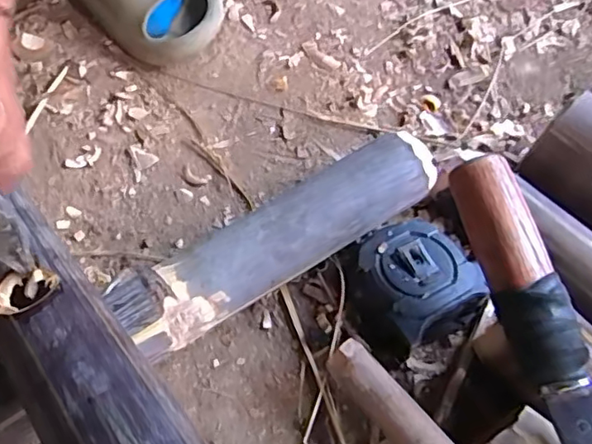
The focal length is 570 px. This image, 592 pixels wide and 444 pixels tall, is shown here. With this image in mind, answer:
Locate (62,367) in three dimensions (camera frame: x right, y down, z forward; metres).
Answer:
(-0.109, 0.068, 0.251)

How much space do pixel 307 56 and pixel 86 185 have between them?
0.246 meters

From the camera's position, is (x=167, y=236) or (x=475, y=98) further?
(x=475, y=98)

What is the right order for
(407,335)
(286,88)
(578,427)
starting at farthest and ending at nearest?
1. (286,88)
2. (407,335)
3. (578,427)

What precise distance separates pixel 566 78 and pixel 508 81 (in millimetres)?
48

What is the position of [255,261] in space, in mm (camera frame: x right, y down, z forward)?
(-27, 26, 368)

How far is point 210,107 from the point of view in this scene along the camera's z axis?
0.515 metres

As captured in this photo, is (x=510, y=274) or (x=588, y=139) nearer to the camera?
(x=510, y=274)

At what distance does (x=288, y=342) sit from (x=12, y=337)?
188mm

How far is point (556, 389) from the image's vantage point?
321mm

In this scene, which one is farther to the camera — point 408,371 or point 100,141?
point 100,141

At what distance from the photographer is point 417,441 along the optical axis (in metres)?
0.332

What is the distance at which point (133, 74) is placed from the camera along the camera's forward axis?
52.8cm

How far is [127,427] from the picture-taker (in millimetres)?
232

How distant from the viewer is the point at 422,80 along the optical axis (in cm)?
55.3

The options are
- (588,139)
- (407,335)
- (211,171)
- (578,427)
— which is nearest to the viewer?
(578,427)

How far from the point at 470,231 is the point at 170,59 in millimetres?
321

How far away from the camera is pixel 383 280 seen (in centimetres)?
39.1

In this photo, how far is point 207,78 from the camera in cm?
53.4

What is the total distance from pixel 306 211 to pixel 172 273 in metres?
0.100

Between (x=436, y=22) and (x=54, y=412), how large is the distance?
505mm

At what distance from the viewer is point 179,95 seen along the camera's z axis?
519 mm

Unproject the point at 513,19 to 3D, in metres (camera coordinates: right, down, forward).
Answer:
(0.214, -0.200, 0.606)
